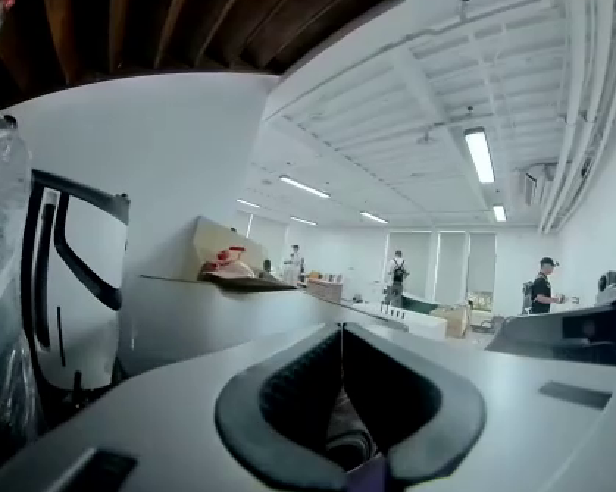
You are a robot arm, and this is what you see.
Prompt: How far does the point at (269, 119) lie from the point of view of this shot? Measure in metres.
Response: Estimated at 2.196 metres.

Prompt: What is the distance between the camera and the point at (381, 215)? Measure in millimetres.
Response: It's roughly 4967 millimetres from the lens.

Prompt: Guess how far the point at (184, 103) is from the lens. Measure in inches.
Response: 50.2 inches.

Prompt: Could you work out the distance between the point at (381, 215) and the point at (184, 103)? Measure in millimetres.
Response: About 4524 millimetres.

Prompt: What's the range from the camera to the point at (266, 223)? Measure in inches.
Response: Somewhere near 233.8 inches.

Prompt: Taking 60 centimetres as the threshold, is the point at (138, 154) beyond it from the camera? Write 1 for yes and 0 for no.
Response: 1

